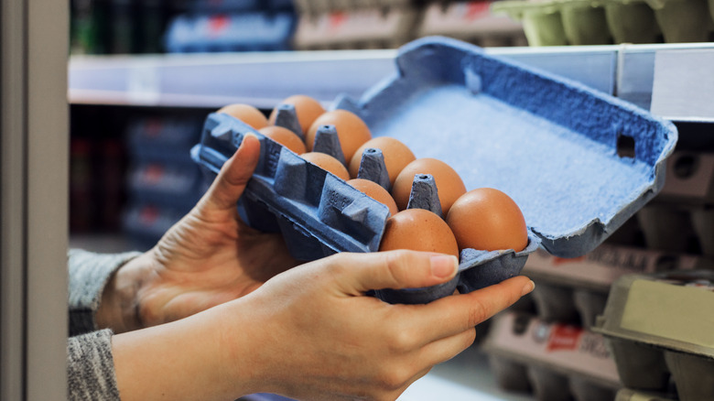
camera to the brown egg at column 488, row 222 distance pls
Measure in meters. 0.487 meters
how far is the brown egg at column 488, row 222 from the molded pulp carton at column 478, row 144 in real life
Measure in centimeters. 14.1 centimeters
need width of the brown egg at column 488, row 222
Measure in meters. 0.042 meters
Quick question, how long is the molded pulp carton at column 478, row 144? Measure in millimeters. 287 millimeters
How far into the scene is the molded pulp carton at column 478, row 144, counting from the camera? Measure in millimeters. 619 millimeters
